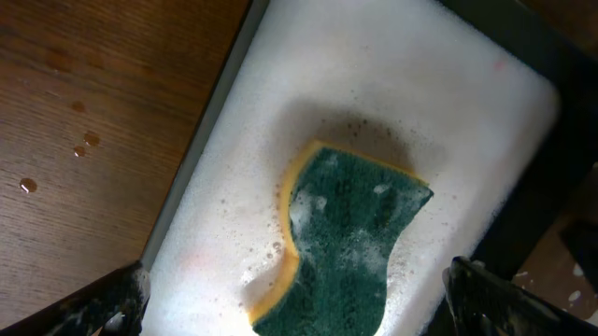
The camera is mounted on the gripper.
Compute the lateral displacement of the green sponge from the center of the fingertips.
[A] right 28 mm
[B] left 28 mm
A
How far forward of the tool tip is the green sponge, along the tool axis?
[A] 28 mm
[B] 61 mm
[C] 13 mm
B
